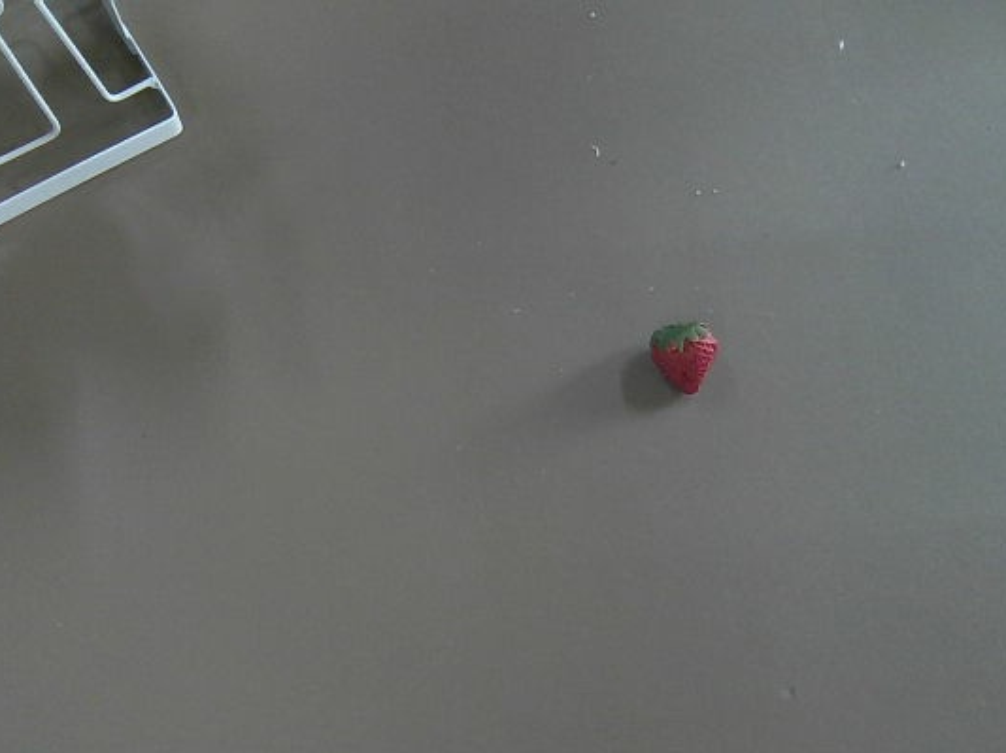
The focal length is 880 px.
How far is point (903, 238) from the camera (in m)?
0.486
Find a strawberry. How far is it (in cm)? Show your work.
Location: (682, 350)
Edges: (661, 372), (711, 336)
Apparent size = sqrt((711 - 661)^2 + (372 - 336)^2) = 62 px
Real size: about 3.0 cm
Depth = focal length * real size / apparent size = 880 * 3.0 / 62 = 42.6 cm
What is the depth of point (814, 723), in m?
0.428
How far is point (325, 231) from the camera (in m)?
0.464
